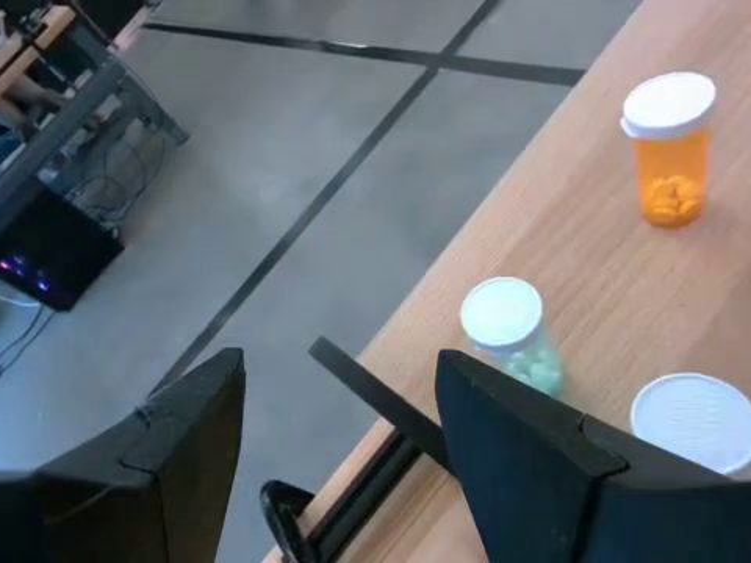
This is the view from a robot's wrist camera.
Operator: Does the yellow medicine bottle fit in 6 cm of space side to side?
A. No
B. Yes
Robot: B. Yes
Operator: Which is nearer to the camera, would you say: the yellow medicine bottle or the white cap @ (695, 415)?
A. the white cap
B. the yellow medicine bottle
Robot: A. the white cap
